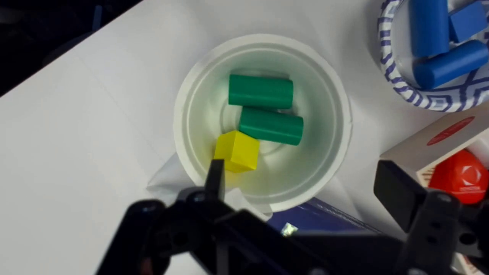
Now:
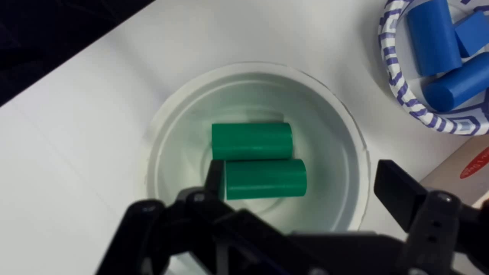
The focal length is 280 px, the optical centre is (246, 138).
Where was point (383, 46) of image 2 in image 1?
[380, 29]
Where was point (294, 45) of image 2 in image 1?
[307, 18]
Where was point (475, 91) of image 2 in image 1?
[458, 74]
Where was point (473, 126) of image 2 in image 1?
[446, 105]
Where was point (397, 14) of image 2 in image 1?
[397, 1]
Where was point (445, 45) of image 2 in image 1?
[437, 31]
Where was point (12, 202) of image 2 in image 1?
[75, 126]
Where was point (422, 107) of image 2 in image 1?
[405, 84]
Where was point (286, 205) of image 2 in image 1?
[285, 151]
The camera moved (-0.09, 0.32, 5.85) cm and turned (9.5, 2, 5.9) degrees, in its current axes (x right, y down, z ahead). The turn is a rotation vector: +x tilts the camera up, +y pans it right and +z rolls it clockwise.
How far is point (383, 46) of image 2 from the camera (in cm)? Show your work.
Match in image 1: (380, 29)
Lens distortion: small
Without the rotation = (380, 29) rotated by (-9.5, -2, -5.9) degrees = (353, 69)
Disparity in x = 353 - 383 = -30 px
Pixels from centre = 353 - 246 = 107 px
Depth = (focal length * move right - pixels from centre * move ahead) / disparity = (280 * (-0.09) - 107 * 5.85) / (-30) = (-25.2 - 625.95) / (-30) = -651.15 / (-30) = 21.7 cm
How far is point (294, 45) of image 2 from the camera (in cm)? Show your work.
Match in image 1: (307, 18)
Lens distortion: small
Without the rotation = (307, 18) rotated by (-9.5, -2, -5.9) degrees = (284, 66)
Disparity in y = 66 - 45 = 21 px
Pixels from centre = 66 - 138 = -72 px
Depth = (focal length * move down - pixels from centre * move ahead) / disparity = (280 * 0.32 - (-72) * 5.85) / 21 = (89.6 - (-421.2)) / 21 = 510.8 / 21 = 24.3 cm
